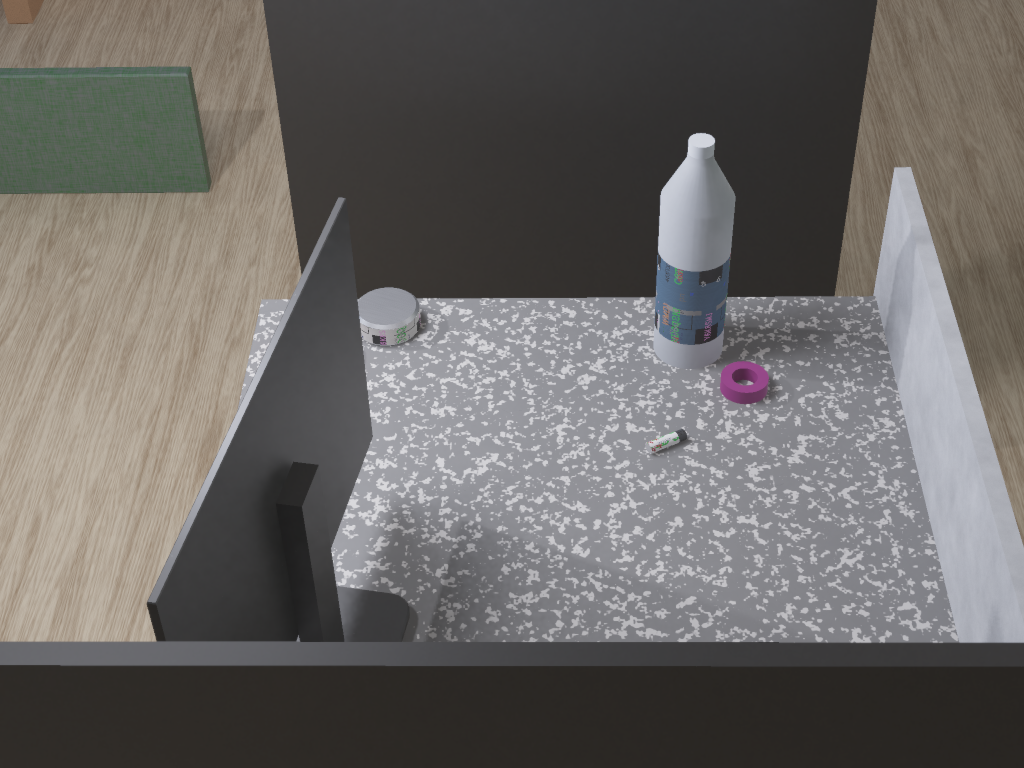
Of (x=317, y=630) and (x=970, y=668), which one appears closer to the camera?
(x=970, y=668)

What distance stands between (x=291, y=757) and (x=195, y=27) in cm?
320.7

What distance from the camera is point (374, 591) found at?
5.641ft

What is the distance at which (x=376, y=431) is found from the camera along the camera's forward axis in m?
1.922

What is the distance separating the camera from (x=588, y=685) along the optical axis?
41.49 inches

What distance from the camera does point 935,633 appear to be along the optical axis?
1.672 meters

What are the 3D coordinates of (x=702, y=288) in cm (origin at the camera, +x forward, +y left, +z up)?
(190.9, -22.9, 11.5)

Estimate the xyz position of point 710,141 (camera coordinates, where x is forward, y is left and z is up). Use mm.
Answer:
(1817, -228, 278)

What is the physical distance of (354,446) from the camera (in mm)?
1711

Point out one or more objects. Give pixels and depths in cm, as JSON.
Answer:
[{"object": "monitor", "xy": [272, 486], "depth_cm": 143.6}]

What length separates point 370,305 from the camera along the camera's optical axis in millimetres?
2048

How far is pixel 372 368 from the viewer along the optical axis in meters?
2.009

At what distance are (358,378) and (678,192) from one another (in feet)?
1.456

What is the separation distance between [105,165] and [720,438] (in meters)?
1.983

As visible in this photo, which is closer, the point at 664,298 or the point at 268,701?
the point at 268,701

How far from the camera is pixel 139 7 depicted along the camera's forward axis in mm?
4115

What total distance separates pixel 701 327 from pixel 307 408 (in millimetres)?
616

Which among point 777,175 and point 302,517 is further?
point 777,175
